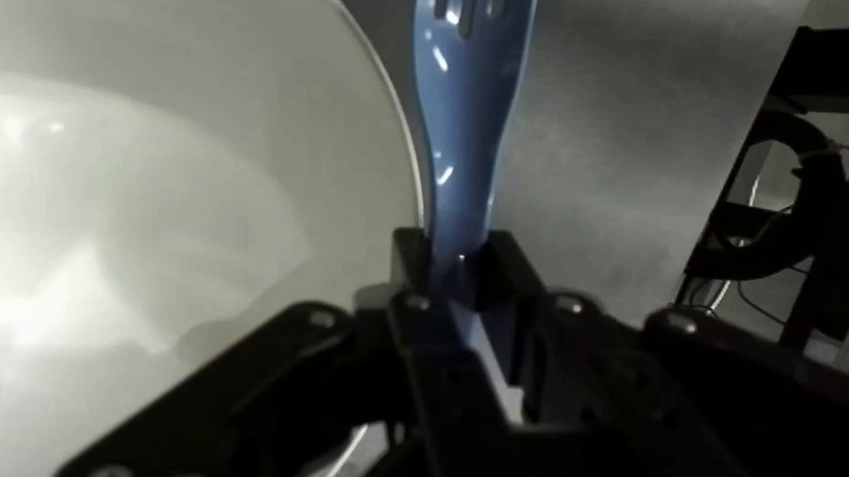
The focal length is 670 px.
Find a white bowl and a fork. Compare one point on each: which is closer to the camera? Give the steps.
White bowl: at (40, 280), depth ≈ 21.5 cm
Fork: at (469, 37), depth ≈ 15.2 cm
Comparison: 15.2 < 21.5
Closer to the camera: fork
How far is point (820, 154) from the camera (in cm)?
50.0
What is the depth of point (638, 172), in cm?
29.6
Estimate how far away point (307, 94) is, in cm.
19.1
